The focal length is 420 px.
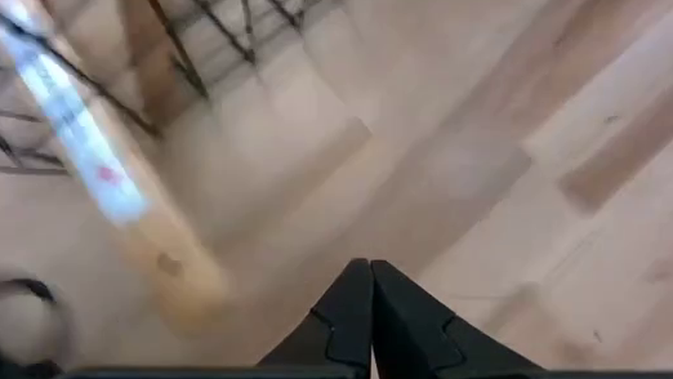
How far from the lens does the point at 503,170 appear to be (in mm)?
182

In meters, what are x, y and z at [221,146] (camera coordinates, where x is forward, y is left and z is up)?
(0.179, 0.050, 0.018)

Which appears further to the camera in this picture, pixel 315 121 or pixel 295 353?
pixel 315 121

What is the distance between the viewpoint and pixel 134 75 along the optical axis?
181 millimetres

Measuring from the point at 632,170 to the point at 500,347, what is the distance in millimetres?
164

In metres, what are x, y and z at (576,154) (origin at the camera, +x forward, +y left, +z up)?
(0.184, -0.105, 0.015)

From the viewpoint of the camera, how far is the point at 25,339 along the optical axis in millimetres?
165

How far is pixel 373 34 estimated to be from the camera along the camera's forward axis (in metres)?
0.189

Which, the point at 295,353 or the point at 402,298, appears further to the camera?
the point at 402,298

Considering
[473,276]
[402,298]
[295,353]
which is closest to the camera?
[295,353]

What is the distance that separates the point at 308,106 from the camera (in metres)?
0.183

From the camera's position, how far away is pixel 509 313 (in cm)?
17.4

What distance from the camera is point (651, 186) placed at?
183 millimetres

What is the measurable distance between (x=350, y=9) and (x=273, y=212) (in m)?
0.097

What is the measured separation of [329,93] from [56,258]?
13.6 centimetres

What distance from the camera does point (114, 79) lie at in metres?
0.181

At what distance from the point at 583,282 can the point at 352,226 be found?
101mm

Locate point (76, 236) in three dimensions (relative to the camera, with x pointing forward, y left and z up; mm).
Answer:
(172, 110, -20)

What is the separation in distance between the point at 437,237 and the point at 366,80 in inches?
2.95

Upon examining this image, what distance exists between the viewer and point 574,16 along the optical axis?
0.193 metres

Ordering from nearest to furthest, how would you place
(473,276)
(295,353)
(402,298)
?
(295,353) < (402,298) < (473,276)

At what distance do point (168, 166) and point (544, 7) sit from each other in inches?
7.18

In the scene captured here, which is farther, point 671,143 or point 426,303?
point 671,143
